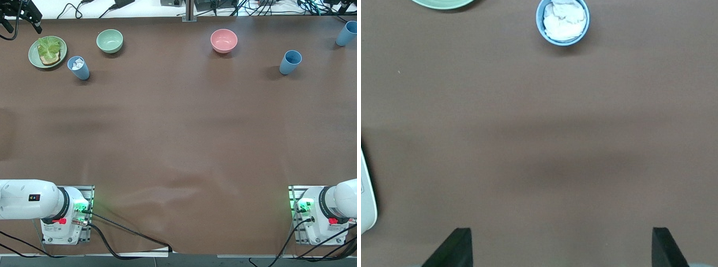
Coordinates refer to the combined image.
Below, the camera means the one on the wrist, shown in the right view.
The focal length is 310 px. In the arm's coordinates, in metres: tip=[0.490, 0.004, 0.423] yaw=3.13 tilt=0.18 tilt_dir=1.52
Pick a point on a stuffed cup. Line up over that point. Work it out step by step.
Stuffed cup: at (563, 18)
Where the gripper would land: (578, 92)
Gap right in the picture ≈ -0.019 m
Gap up in the picture ≈ 0.130 m
Picture right, in the arm's axes = (cos(yaw), sin(yaw)) = (cos(3.13), sin(3.13)) = (-1.000, 0.012)
Picture up, in the arm's axes = (-sin(yaw), cos(yaw)) = (-0.012, -1.000)
Move = gap right × picture right + gap up × picture up = -0.019 × (-1.000, 0.012) + 0.130 × (-0.012, -1.000) = (0.017, -0.130) m
Goal = tip + move = (0.490, 0.004) + (0.017, -0.130) = (0.507, -0.126) m
Distance to move = √(0.017² + (-0.130)²) = 0.131 m
Lined up already (within 0.02 m)? 0.131 ≥ 0.02, so no
